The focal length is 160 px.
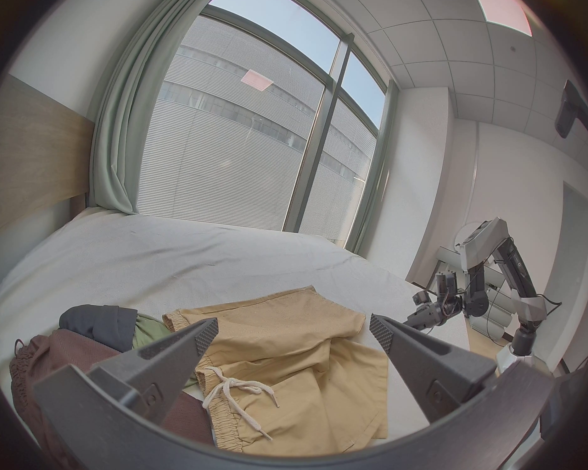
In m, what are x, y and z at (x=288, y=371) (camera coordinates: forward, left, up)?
(0.216, 0.008, -0.223)

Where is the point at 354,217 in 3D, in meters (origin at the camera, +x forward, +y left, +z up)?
(2.146, -0.821, 0.247)

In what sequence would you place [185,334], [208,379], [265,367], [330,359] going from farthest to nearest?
[330,359]
[265,367]
[208,379]
[185,334]

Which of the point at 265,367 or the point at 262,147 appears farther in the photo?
the point at 262,147

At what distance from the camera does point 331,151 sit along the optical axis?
1574 mm

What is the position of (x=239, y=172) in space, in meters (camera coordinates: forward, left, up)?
(1.166, 0.417, 0.479)

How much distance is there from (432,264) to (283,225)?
2.184m

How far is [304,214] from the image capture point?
161.3 centimetres

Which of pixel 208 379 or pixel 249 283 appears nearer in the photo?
pixel 208 379

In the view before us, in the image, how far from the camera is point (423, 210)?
160.7cm

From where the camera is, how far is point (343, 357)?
0.953ft

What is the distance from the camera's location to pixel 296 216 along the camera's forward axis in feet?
4.970

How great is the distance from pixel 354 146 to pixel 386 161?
0.506 m

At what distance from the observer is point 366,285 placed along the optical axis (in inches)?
29.42

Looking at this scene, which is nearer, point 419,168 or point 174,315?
point 174,315

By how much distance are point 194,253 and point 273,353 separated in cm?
48.9

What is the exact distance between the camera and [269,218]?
1.454m

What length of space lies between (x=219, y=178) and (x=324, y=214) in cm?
114.3

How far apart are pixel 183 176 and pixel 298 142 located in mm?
1017

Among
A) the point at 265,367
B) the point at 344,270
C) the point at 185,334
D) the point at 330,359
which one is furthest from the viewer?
the point at 344,270

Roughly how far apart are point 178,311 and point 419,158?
8.134 feet

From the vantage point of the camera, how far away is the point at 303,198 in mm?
1479

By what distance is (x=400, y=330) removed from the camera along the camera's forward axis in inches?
2.54
